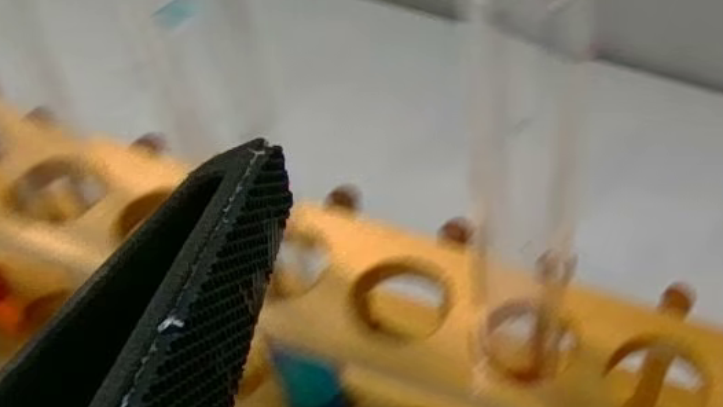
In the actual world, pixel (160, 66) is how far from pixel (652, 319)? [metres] around 0.114 metres
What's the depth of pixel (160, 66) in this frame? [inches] around 6.0 inches
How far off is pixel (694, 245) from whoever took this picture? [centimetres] around 31.2 centimetres
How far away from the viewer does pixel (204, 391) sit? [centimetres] around 10.1 centimetres
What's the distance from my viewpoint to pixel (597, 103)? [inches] around 14.5 inches
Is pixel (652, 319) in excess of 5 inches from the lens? yes
